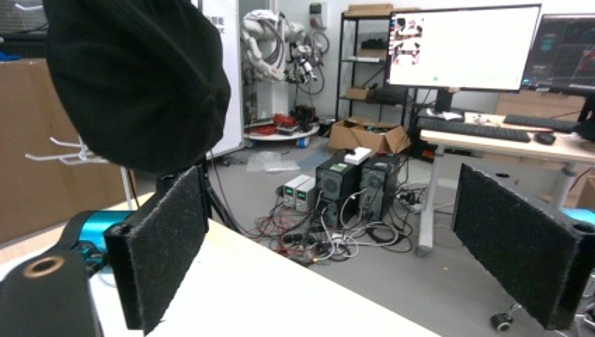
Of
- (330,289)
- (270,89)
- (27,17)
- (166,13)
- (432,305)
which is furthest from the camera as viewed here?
(270,89)

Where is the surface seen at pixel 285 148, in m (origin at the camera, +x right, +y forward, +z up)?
(-0.106, 2.917, 0.202)

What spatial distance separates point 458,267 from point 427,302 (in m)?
0.316

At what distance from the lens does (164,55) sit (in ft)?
1.033

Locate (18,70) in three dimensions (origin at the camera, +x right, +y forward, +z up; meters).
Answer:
(-1.261, 1.374, 0.447)

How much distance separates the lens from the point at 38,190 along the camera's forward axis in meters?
1.539

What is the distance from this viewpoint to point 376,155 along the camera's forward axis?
1874mm

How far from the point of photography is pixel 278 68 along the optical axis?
2797mm

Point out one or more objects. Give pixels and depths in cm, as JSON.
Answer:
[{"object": "hat", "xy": [132, 77], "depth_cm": 31.5}]

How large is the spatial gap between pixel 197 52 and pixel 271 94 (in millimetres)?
2693

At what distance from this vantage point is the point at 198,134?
0.370 m

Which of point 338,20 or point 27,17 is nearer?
point 27,17

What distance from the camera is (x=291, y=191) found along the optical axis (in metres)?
1.884

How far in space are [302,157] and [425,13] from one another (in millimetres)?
1520

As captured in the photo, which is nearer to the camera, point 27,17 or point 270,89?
point 27,17

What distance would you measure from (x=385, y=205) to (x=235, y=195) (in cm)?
98.3

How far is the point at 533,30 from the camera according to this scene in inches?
49.24

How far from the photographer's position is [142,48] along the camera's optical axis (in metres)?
0.307
